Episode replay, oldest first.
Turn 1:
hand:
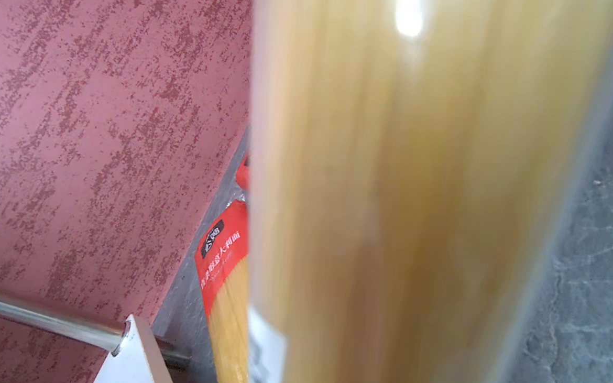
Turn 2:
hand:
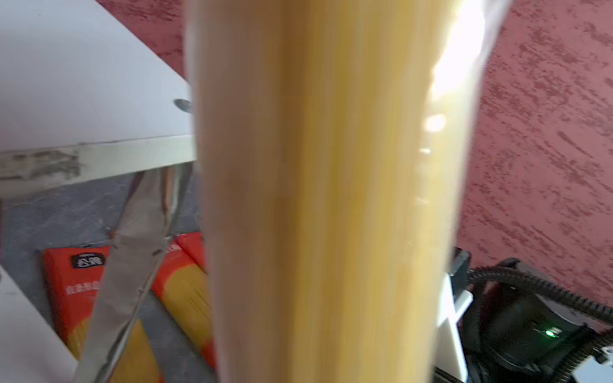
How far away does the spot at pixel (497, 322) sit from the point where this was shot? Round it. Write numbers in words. twenty-six centimetres
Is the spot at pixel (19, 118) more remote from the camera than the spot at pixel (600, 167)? no
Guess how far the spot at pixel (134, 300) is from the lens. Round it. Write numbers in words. twenty-three centimetres
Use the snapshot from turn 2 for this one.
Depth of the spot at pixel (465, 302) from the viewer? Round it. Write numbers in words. twenty-two centimetres
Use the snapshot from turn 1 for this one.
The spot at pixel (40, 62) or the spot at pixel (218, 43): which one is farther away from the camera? the spot at pixel (218, 43)
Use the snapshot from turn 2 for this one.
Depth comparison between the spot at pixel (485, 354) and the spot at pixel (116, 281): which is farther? the spot at pixel (485, 354)
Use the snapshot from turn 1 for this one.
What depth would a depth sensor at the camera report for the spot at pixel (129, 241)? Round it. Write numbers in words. forty-nine centimetres
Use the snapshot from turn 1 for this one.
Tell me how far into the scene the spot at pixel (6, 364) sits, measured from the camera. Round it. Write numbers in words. forty-one centimetres
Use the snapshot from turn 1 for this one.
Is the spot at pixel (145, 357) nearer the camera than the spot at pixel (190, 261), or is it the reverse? the spot at pixel (145, 357)
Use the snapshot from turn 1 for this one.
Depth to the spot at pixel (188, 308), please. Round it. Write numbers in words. forty centimetres
